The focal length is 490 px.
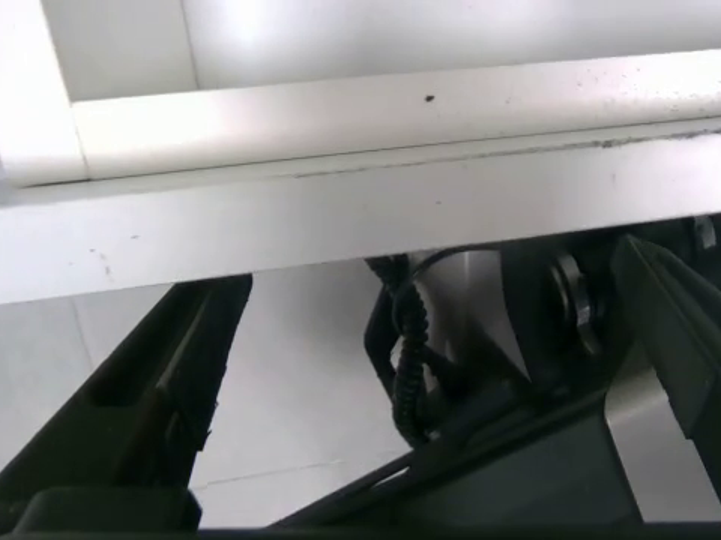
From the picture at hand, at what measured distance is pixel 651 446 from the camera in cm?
23.0

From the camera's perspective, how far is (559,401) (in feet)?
0.815

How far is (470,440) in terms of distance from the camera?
0.859 ft

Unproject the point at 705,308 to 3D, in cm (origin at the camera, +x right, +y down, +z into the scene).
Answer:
(6.8, 0.8, 9.0)

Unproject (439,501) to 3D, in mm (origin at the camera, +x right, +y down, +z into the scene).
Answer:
(42, 122, 250)

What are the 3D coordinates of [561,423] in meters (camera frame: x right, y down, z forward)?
(0.102, 0.078, 0.238)

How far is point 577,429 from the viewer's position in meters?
0.236

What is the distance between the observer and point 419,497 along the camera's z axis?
250mm

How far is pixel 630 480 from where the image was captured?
23.5 centimetres

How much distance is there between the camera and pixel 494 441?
0.249 m

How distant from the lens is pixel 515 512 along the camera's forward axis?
0.249 m

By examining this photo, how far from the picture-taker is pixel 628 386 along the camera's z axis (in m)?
0.234
